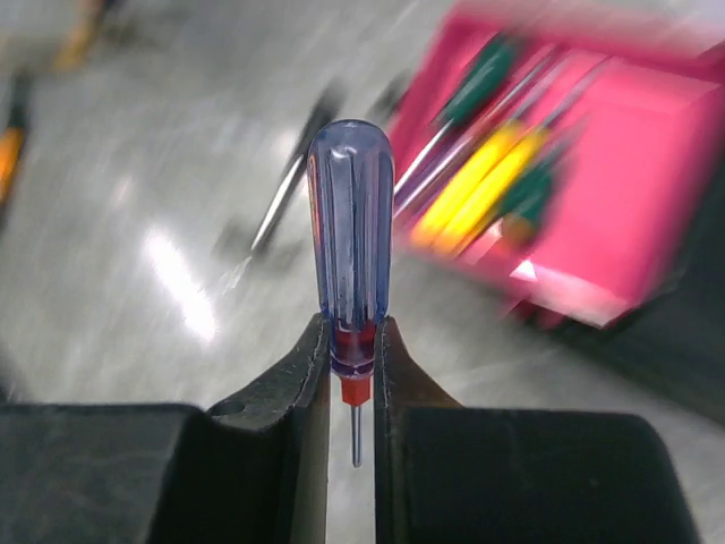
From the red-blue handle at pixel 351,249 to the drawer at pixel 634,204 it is 0.221 meters.
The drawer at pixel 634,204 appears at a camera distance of 0.262 meters.
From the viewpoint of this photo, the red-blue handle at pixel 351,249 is 0.113 meters away.
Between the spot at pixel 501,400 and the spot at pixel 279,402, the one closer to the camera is the spot at pixel 279,402.
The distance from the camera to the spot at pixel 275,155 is 0.390 meters.
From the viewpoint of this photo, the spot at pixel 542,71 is 0.288 meters away.
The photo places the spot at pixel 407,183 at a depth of 0.293 meters.
